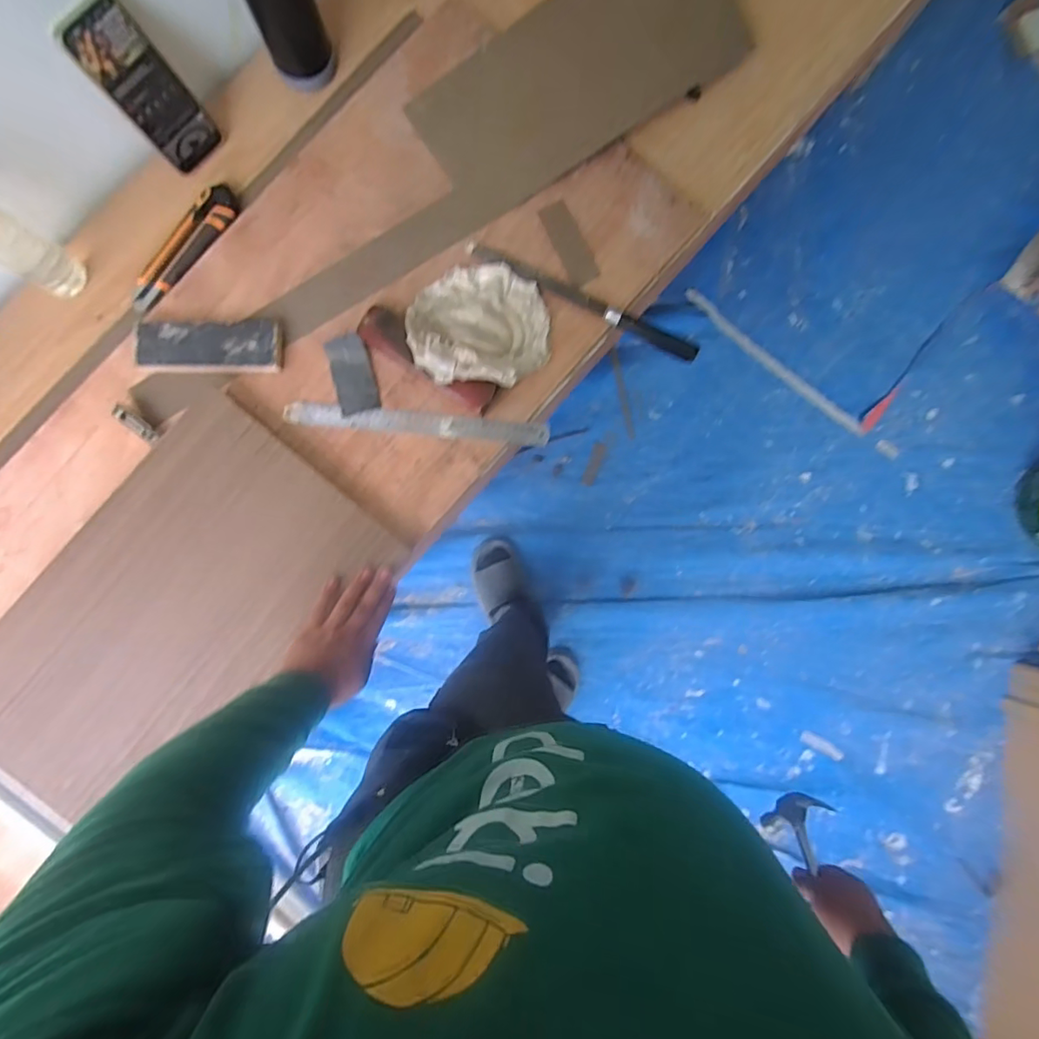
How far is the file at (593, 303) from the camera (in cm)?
70.2
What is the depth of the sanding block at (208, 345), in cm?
68.0
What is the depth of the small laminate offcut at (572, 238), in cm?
71.7
